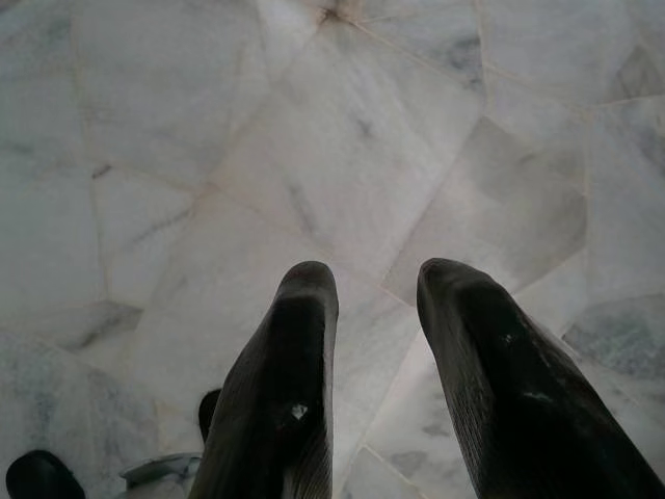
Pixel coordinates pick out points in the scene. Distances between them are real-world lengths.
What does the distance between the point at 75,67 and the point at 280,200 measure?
40.6 cm

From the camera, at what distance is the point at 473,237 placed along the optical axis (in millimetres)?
698

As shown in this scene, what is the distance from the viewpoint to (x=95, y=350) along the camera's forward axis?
24.85 inches

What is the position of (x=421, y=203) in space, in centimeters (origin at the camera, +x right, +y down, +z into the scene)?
(14.5, -7.0, 69.9)

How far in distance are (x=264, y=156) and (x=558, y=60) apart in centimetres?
57.9

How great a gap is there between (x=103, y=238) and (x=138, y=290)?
0.328 feet

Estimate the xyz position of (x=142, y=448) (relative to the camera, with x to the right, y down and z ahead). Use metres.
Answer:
(-0.283, 0.300, 0.617)

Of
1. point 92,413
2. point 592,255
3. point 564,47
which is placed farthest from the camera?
point 564,47

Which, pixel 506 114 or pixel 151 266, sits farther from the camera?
pixel 506 114

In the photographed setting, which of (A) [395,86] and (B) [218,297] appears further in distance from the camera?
(A) [395,86]

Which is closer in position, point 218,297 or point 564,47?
point 218,297

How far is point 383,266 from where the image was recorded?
26.82 inches

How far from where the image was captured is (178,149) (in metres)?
0.68

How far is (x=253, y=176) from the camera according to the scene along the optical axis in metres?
0.69

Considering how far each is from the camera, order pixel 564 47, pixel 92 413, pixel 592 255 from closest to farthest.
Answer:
pixel 92 413 < pixel 592 255 < pixel 564 47

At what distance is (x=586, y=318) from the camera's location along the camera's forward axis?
69.6 centimetres

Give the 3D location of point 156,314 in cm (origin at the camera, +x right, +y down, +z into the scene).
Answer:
(-27.4, 10.6, 64.5)

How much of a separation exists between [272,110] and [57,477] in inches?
25.02

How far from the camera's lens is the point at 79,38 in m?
0.70

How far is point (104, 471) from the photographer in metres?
0.61

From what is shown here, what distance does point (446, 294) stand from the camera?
3.20 inches

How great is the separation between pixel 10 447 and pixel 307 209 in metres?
0.55

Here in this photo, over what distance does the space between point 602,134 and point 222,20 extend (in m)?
0.70
